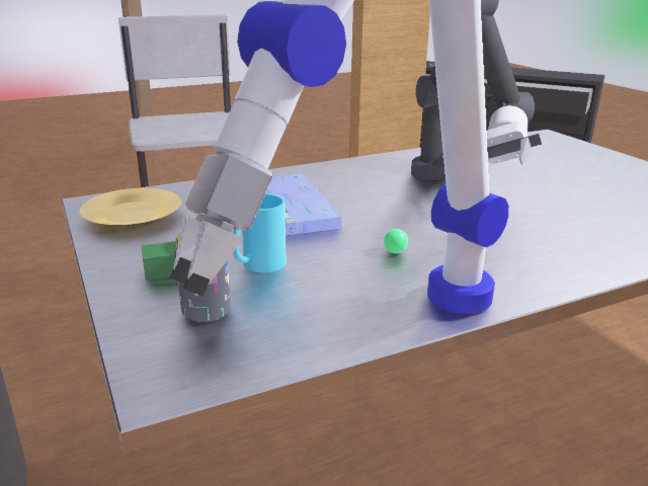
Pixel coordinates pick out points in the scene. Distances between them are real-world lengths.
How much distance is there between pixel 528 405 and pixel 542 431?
9.7 centimetres

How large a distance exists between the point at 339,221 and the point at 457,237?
1.015ft

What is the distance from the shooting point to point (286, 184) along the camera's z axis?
121.2 centimetres

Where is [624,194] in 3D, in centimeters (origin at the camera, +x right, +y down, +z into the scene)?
(60.8, -9.7, 124.2)

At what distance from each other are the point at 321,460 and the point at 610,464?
2.197 ft

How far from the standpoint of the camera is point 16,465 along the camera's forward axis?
123.6 cm

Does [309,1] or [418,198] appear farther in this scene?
[418,198]

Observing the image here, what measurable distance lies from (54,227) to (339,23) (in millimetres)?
2386

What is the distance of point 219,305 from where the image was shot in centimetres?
79.1

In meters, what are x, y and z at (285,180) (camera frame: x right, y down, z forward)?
(-0.080, -0.127, 1.233)

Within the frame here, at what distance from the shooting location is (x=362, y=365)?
2.389 feet

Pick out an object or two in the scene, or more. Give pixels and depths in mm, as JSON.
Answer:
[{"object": "box", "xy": [304, 206], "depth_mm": 1110}, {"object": "plate", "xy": [130, 207], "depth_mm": 1150}, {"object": "mug", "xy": [264, 238], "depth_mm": 902}, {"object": "ball", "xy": [395, 241], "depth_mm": 966}]

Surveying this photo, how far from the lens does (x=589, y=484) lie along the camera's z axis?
136.7cm

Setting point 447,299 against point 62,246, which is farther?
point 62,246

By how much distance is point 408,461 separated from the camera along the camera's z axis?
4.659 ft

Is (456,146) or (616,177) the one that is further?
(616,177)

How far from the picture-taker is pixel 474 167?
0.736 m

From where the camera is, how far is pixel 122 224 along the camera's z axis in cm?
104.2
